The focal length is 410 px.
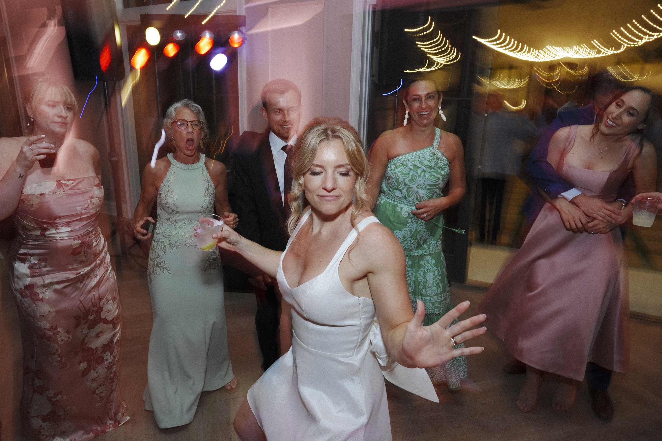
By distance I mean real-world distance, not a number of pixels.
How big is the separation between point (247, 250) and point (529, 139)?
1746mm

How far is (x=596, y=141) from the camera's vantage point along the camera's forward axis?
148 cm

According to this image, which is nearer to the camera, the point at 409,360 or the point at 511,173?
the point at 409,360

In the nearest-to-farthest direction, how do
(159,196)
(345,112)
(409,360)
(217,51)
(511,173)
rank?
(409,360), (159,196), (217,51), (345,112), (511,173)

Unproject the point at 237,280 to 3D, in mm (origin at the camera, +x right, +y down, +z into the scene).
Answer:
(-491, 313, 2125)

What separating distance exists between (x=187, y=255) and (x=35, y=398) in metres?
0.67

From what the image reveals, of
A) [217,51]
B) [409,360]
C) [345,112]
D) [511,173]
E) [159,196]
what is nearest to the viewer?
[409,360]

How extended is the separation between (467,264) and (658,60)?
1450 millimetres

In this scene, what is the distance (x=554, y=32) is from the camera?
2.24m

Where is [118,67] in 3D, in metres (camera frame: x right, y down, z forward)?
(-0.77, -0.55, 1.46)

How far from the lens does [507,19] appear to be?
2.29 metres

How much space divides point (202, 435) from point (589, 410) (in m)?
1.54

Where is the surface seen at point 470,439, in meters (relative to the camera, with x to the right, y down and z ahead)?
(0.51, 0.81, 1.49)

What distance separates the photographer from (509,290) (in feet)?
5.74

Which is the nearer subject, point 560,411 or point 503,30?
point 560,411

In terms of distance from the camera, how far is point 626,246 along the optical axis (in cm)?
282

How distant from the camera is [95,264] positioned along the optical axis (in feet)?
4.48

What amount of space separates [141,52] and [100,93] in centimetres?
36

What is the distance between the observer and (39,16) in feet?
4.31

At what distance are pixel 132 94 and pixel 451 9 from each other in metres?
1.69

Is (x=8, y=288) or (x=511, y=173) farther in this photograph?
(x=511, y=173)

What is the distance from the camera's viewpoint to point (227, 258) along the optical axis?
177 centimetres

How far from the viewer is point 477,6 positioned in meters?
2.18
